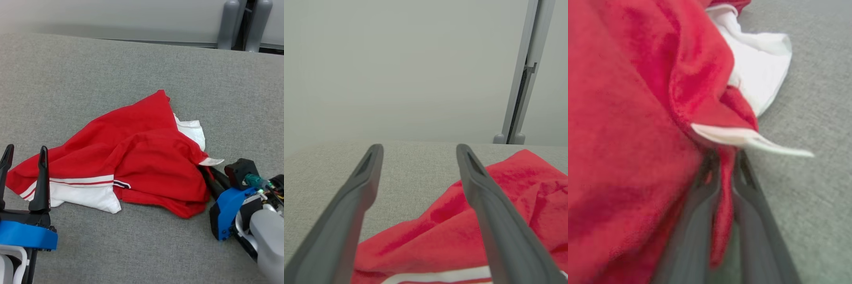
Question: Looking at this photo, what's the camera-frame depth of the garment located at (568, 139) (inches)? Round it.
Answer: 3

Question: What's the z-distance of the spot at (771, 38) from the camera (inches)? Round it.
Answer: 5

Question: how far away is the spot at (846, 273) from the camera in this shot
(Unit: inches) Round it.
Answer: 3

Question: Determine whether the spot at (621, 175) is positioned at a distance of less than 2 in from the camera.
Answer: no

